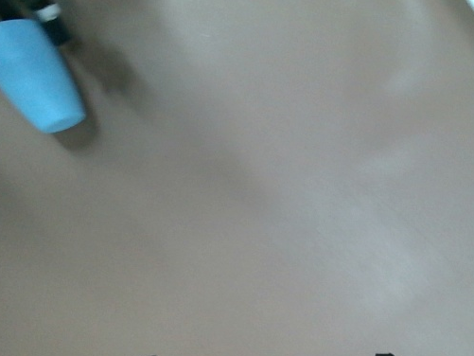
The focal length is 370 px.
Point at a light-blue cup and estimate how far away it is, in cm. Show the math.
Position in the image: (27, 68)
Endpoints: (5, 94), (60, 55)
Size in the image = sqrt((60 - 5)**2 + (94 - 55)**2) = 67 px
True size ~ 7.3 cm
Depth = focal length * true size / size in the image = 370 * 7.3 / 67 = 40.3 cm
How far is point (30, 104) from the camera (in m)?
0.401
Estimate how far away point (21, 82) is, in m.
0.392
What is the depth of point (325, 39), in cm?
45.4
